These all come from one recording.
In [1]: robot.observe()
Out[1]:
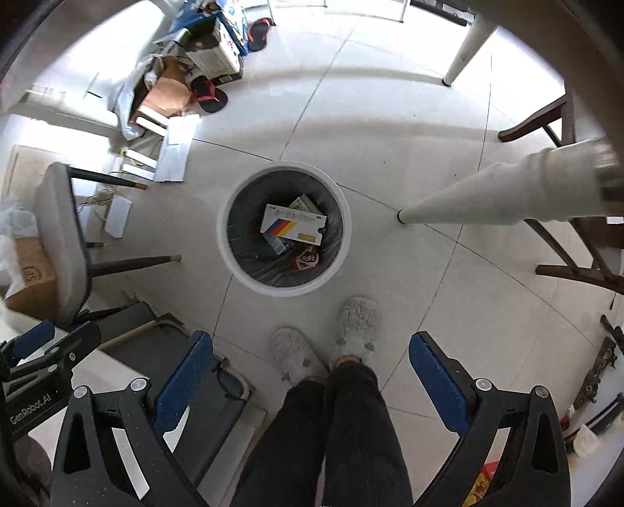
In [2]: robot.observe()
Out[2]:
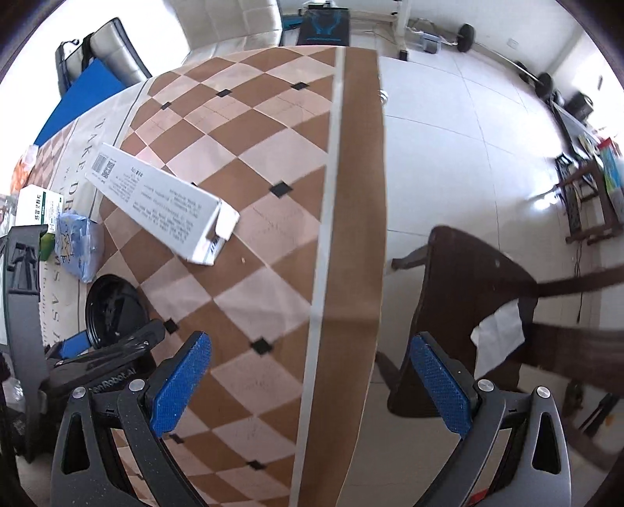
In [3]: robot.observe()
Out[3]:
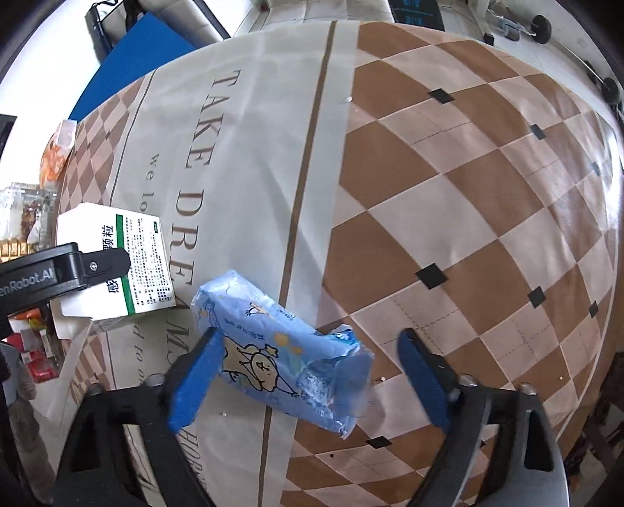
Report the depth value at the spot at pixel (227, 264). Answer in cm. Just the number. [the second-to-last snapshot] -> 19.2
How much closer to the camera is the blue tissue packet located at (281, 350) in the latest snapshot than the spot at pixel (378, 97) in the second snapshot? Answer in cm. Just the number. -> 7.9
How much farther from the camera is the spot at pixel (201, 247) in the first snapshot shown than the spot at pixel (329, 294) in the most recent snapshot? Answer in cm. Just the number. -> 60.5
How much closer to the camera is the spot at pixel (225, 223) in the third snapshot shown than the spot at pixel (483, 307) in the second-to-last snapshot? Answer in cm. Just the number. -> 31.1
